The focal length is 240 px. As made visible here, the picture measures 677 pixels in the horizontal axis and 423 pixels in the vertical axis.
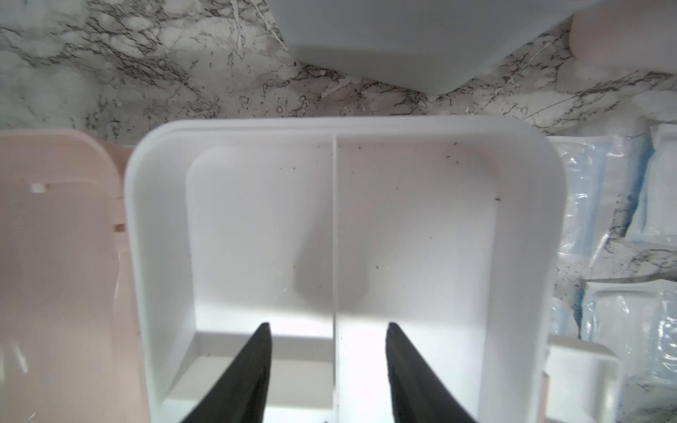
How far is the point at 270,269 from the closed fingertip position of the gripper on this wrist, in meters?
0.043

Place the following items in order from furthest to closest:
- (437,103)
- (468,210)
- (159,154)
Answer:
(437,103) → (468,210) → (159,154)

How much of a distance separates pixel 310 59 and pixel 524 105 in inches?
7.33

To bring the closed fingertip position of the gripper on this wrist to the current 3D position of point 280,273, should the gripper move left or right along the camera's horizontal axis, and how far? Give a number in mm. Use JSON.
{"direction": "left", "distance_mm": 25}

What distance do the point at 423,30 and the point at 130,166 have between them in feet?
0.450

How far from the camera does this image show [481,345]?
0.387 ft

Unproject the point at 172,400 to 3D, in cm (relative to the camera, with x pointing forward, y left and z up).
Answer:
(11.3, 7.5, -8.7)

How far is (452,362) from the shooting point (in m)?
0.121

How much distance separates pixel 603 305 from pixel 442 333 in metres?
0.219

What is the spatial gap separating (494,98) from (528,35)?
0.117 meters

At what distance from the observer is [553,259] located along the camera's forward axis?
0.275ft

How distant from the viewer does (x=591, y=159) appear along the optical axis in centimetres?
20.5

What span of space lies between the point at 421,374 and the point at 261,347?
51mm

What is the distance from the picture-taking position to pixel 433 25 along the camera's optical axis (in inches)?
4.29

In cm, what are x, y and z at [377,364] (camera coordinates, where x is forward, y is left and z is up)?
(12.3, -2.5, -7.7)

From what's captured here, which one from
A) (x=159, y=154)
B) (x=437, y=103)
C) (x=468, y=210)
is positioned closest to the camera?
(x=159, y=154)

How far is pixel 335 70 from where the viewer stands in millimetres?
206

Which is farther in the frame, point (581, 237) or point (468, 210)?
point (581, 237)

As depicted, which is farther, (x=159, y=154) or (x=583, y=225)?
(x=583, y=225)

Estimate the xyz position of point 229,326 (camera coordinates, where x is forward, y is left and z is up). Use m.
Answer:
(0.124, 0.053, -0.059)

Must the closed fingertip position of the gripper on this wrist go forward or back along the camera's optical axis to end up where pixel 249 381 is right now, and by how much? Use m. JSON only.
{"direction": "back", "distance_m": 0.025}

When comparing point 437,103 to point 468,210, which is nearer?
point 468,210

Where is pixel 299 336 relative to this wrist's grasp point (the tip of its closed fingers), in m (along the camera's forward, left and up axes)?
(0.027, 0.016, -0.013)

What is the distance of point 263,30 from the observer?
209 mm

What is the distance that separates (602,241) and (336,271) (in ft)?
0.849

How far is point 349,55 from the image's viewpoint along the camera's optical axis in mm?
163

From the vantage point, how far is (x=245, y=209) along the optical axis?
111mm
